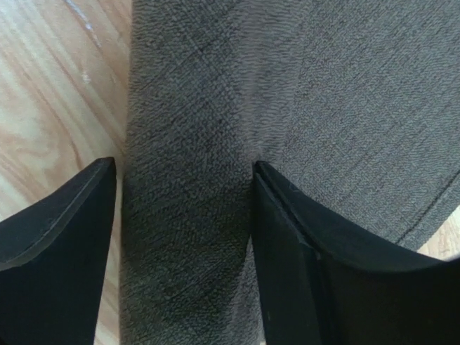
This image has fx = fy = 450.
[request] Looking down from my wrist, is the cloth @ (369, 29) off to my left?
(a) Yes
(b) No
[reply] b
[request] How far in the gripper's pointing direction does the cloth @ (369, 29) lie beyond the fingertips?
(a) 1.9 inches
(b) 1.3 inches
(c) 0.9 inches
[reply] a
